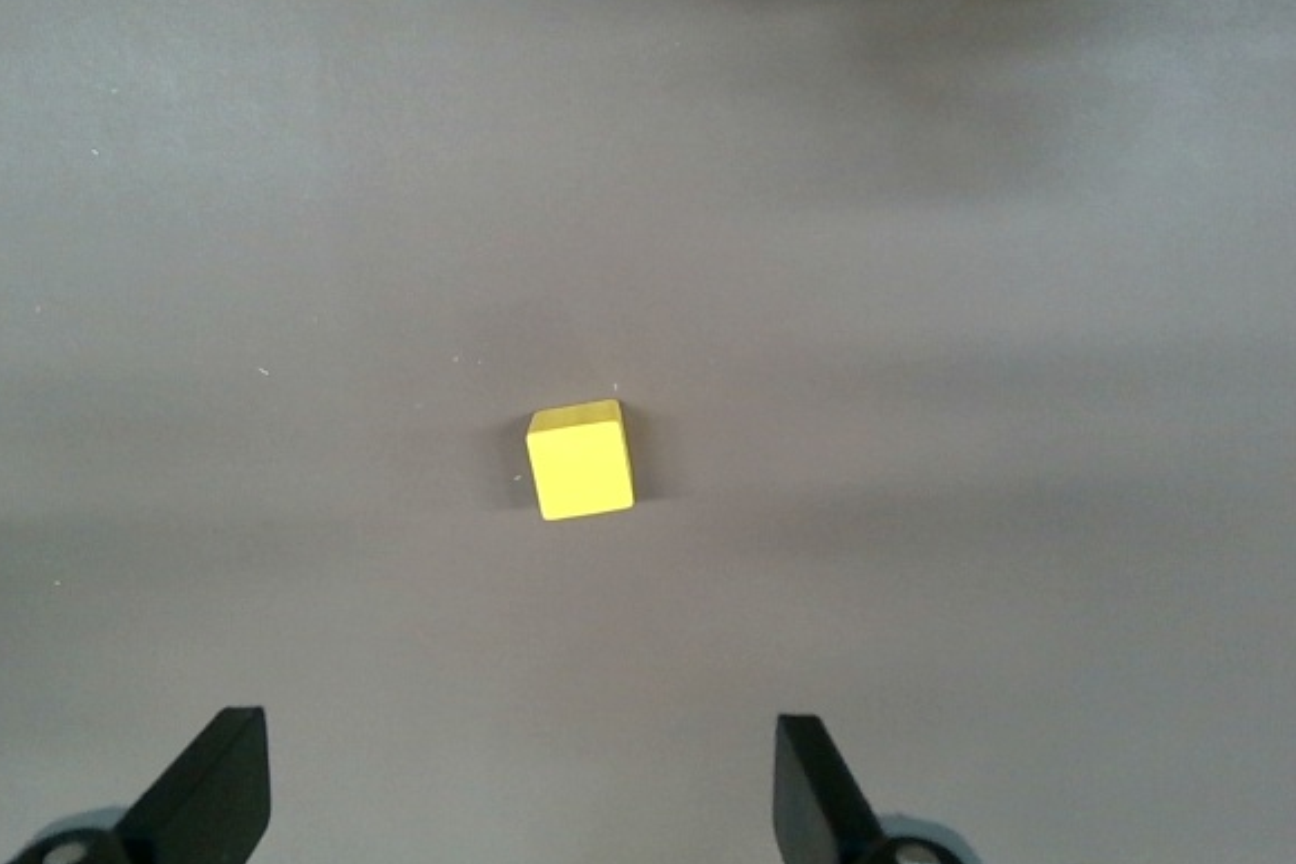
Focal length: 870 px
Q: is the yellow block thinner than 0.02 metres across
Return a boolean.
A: false
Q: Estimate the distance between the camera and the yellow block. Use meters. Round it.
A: about 0.45 metres
